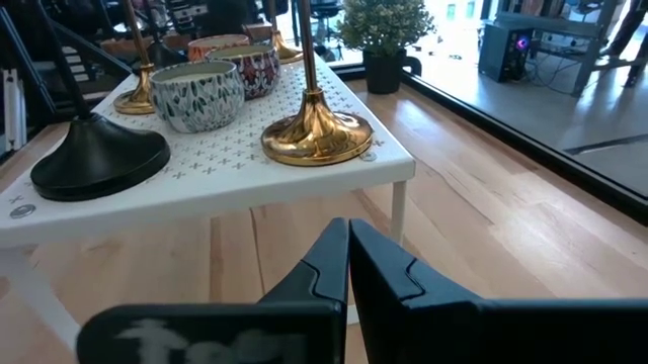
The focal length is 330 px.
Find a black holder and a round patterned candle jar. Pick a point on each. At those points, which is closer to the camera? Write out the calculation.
Black holder: pixel (108, 156), depth ≈ 16.3 cm
Round patterned candle jar: pixel (196, 87), depth ≈ 19.4 cm
Comparison: 16.3 < 19.4
Answer: black holder
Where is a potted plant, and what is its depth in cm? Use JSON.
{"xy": [386, 24], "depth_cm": 55.5}
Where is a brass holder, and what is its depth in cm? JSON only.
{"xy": [320, 137], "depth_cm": 17.6}
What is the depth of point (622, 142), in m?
2.15
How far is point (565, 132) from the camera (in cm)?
230.1
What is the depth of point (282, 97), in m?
0.26
